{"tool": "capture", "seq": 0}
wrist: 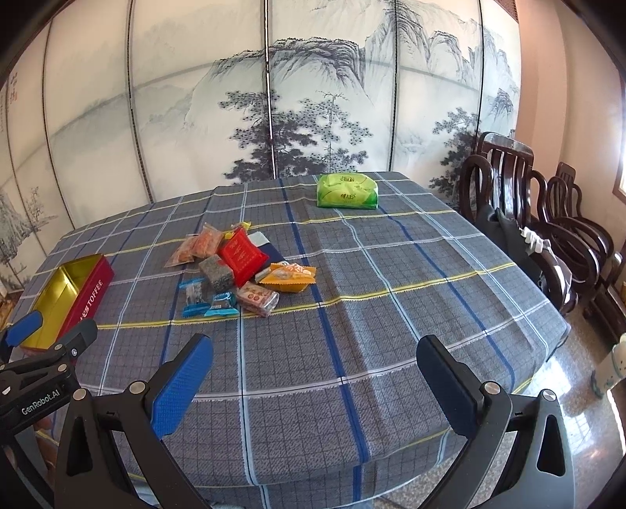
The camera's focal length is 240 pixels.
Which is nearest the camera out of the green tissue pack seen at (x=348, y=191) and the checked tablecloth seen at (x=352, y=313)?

checked tablecloth

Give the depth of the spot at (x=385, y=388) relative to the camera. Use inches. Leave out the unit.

8.7

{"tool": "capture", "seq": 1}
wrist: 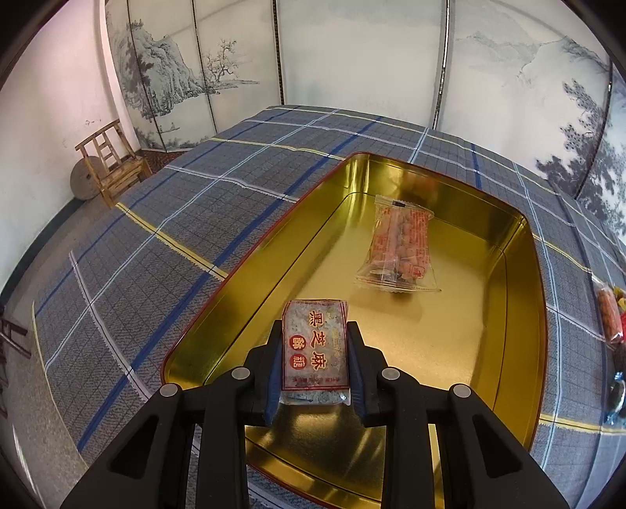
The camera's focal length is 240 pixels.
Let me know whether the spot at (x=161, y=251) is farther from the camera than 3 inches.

Yes.

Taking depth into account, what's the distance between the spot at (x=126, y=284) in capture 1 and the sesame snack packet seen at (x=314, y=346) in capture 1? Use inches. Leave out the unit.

7.6

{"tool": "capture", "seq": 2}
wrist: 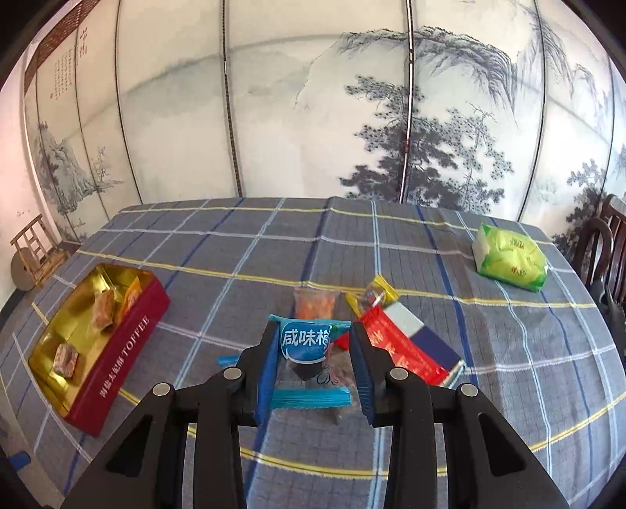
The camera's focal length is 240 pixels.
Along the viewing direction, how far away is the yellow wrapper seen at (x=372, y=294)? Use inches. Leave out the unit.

10.9

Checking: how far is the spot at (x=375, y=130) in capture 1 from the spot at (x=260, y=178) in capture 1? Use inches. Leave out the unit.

9.9

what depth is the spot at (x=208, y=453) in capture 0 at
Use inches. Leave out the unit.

6.3

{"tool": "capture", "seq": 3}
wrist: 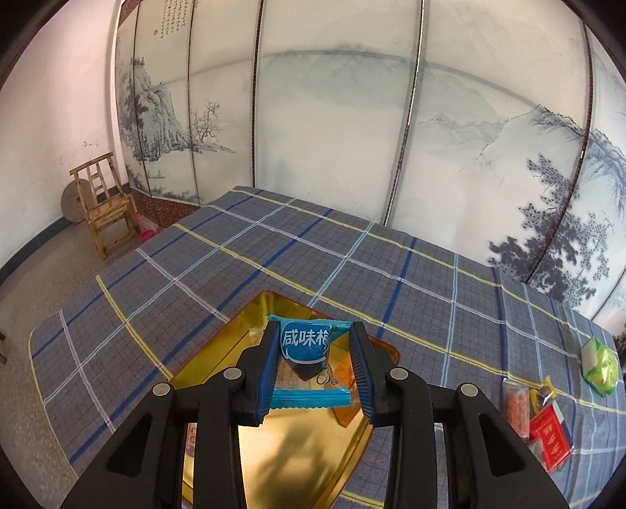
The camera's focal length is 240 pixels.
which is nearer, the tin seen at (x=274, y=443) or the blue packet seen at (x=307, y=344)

blue packet

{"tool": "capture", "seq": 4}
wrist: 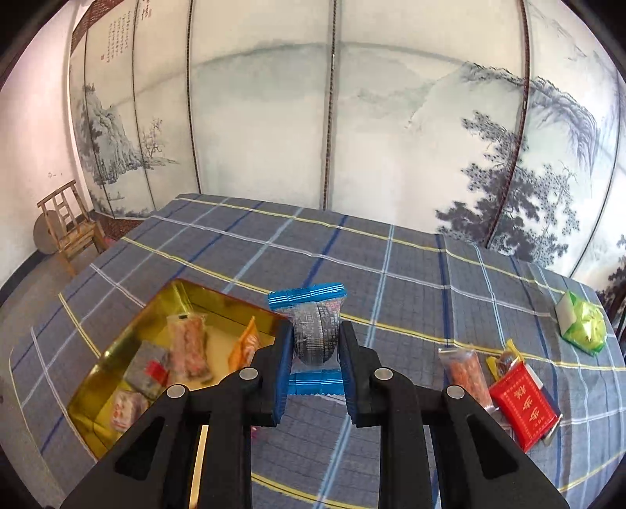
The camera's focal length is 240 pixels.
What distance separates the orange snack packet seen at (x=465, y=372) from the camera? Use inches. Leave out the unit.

8.6

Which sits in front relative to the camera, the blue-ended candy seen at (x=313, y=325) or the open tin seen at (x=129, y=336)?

blue-ended candy

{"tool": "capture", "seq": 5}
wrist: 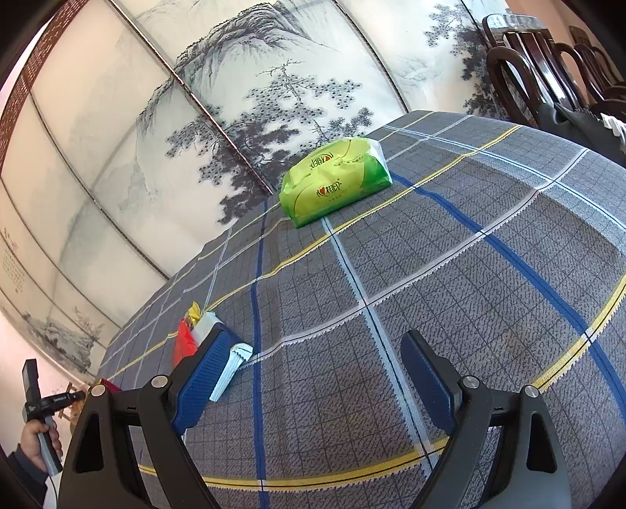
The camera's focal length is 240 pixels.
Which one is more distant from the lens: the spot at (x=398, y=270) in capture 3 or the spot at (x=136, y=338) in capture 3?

spot at (x=398, y=270) in capture 3

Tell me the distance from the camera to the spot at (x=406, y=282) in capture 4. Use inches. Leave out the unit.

14.2

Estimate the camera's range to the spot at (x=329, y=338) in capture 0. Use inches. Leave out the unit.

10.7

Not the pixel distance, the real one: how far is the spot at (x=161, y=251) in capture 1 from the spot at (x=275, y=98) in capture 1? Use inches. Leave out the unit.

29.5

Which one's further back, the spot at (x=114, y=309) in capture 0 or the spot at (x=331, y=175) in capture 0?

spot at (x=331, y=175) in capture 0

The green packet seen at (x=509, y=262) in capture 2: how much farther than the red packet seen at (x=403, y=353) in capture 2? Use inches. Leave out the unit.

3.0

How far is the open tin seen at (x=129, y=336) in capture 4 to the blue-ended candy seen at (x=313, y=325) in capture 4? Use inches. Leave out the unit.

9.6

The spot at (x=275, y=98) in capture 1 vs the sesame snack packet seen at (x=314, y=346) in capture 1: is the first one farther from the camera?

Yes.

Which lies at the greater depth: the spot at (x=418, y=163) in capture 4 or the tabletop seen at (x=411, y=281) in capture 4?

spot at (x=418, y=163) in capture 4

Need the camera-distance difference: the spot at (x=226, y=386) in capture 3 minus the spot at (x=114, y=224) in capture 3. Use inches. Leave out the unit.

-54.1

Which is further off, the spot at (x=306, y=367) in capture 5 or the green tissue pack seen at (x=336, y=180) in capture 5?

green tissue pack seen at (x=336, y=180) in capture 5

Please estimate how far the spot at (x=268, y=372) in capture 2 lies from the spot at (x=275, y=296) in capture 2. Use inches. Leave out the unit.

8.9

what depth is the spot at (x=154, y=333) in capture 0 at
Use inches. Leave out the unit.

10.6

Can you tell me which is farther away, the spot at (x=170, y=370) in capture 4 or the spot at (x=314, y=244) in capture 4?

spot at (x=314, y=244) in capture 4

